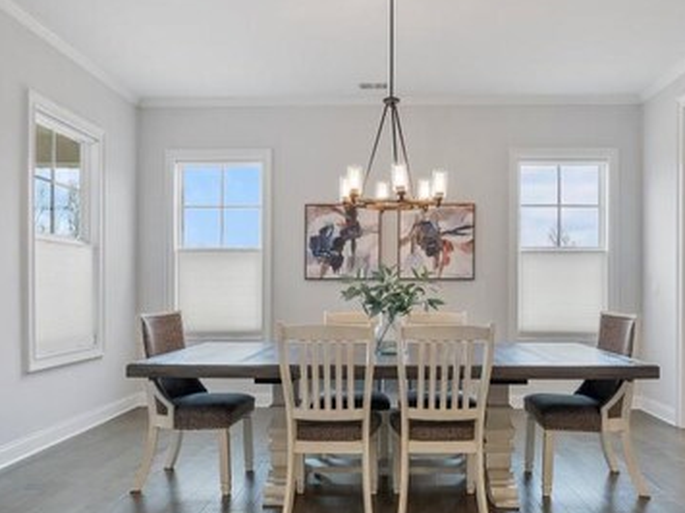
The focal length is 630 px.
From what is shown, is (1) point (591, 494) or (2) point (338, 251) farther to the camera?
(2) point (338, 251)

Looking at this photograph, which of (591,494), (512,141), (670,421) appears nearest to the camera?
(591,494)

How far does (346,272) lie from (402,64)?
192 cm

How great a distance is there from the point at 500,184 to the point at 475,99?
0.82 m

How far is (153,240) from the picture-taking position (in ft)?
20.0

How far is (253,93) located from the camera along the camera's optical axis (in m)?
5.94

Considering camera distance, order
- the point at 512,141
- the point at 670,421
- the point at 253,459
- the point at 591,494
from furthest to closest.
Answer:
the point at 512,141
the point at 670,421
the point at 253,459
the point at 591,494

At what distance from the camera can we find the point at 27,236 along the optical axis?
430 centimetres

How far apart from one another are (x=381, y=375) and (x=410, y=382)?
0.70 metres

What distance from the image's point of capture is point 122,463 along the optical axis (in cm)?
397

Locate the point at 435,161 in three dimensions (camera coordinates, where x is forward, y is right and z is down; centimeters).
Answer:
(592, 88, -89)

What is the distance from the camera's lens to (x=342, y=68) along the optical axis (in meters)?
5.22

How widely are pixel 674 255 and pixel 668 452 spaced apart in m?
1.72

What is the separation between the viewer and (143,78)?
561cm

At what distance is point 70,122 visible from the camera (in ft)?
16.2

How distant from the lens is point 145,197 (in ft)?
20.2

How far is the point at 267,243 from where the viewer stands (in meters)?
5.96

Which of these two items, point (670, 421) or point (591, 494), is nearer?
point (591, 494)

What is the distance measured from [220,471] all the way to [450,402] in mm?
1293

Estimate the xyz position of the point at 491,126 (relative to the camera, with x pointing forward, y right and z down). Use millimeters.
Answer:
(5913, 1409, -1218)

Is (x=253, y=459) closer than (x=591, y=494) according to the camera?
No

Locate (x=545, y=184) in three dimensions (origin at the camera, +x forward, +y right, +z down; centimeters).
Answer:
(591, 194, -68)

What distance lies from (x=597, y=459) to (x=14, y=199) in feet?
13.6
